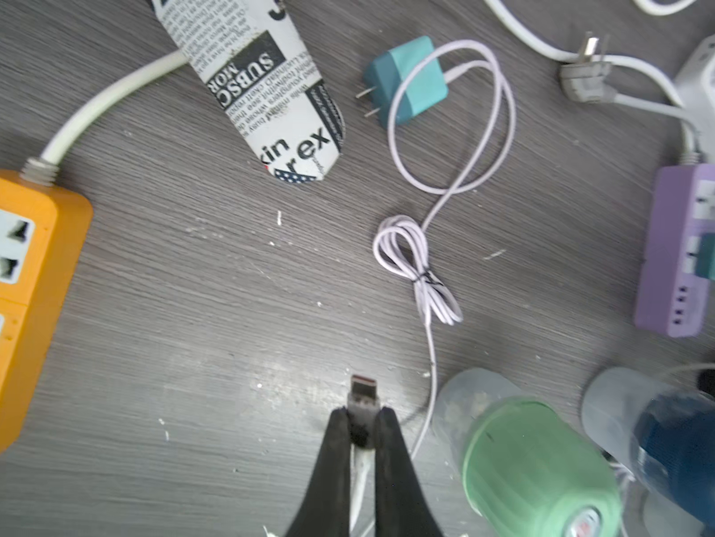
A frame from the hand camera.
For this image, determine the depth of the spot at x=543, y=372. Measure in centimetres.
30.2 centimetres
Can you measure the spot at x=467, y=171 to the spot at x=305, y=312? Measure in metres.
0.159 metres
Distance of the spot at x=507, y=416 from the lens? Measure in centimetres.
20.8 centimetres
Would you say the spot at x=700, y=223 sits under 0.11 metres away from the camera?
nope
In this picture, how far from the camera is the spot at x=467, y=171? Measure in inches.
9.0 inches
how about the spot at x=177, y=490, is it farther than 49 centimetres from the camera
nope
